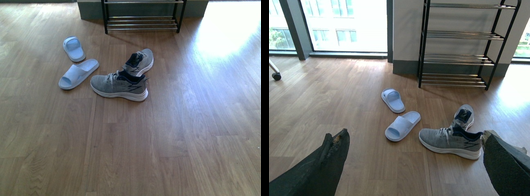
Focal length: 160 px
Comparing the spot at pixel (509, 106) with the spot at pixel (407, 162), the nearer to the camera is the spot at pixel (407, 162).
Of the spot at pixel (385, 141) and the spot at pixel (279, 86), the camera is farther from the spot at pixel (279, 86).
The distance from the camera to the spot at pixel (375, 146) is 76 centimetres.
